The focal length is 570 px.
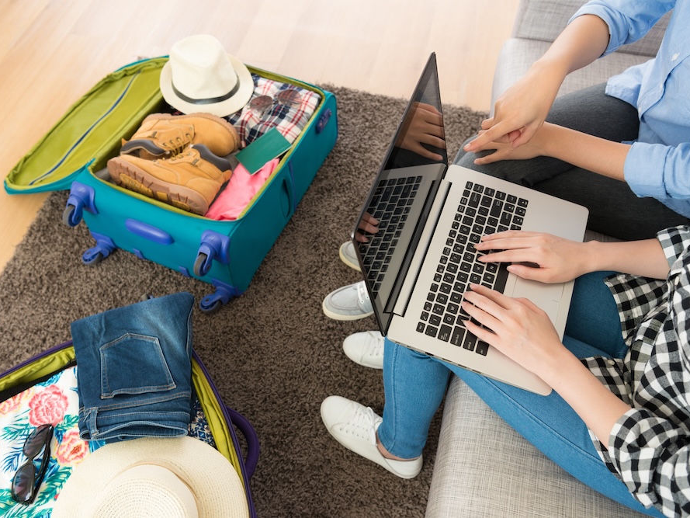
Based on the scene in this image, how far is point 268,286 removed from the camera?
1492 mm

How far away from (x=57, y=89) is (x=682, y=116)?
180 cm

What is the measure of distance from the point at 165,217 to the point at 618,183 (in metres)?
0.95

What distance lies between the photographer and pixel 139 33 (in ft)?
6.65

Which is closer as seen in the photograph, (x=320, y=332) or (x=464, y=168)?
(x=464, y=168)

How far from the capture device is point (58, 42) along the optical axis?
198 cm

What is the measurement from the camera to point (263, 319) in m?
1.45

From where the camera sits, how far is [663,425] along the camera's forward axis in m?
0.74

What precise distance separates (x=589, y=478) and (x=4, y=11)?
92.6 inches

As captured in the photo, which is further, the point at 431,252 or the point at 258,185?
the point at 258,185

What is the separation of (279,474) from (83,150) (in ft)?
3.30

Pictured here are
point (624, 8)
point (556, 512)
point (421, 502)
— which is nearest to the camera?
point (556, 512)

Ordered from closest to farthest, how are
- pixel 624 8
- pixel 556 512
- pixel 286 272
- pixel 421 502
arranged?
1. pixel 556 512
2. pixel 624 8
3. pixel 421 502
4. pixel 286 272

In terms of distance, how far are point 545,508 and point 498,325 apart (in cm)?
29

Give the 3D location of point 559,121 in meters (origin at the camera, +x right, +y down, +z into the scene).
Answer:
(0.42, -0.27, 1.13)

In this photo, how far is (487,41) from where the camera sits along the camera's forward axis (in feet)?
6.61

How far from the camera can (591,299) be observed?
972mm

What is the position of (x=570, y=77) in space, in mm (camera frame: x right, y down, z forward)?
(535, -430, 1353)

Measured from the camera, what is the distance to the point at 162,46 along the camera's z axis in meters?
1.99

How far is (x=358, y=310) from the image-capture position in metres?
1.41

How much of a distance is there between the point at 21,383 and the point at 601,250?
1065 mm

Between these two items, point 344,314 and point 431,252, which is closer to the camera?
point 431,252

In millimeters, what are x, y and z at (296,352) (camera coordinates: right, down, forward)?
(-120, 231, 1406)
